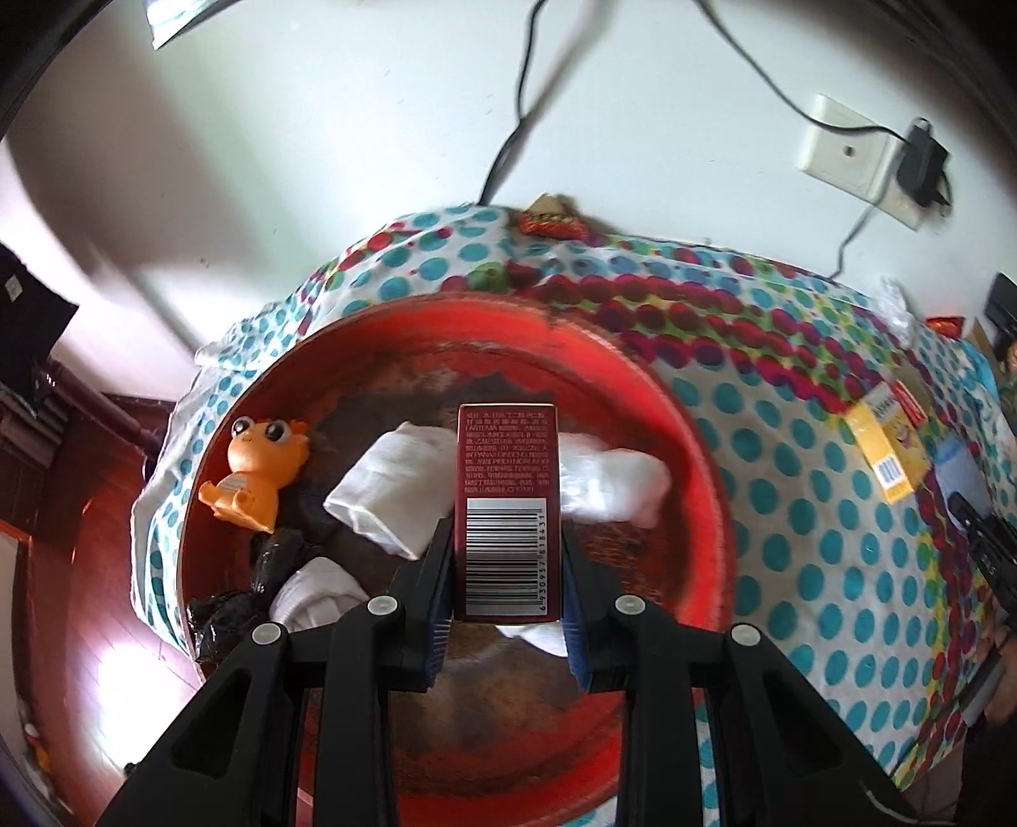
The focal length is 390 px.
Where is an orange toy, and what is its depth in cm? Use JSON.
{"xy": [257, 474], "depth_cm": 19.8}
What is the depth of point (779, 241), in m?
0.289
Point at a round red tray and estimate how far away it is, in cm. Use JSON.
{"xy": [693, 446], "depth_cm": 18.9}
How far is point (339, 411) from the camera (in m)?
0.258
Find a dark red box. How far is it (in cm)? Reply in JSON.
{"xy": [508, 509], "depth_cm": 10.0}
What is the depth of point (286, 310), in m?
0.457
